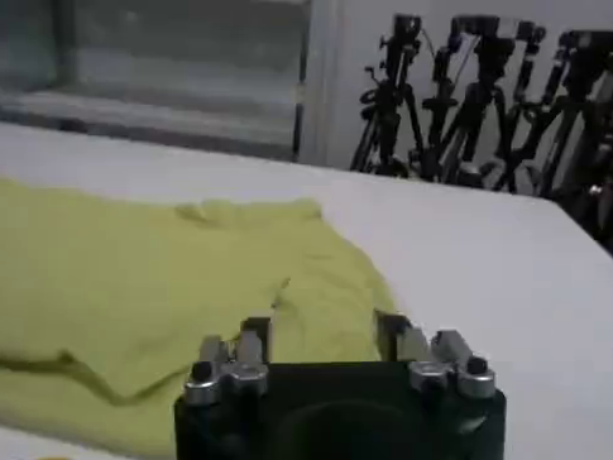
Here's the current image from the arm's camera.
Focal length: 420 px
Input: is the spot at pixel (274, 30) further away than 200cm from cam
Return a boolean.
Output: False
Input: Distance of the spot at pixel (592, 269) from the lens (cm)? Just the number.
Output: 49.7
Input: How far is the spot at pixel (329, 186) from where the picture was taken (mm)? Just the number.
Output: 659
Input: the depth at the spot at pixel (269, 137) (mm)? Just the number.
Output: 1163
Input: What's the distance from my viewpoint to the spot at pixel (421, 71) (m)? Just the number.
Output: 1.554
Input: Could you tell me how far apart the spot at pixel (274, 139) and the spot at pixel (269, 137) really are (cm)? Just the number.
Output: 1.5
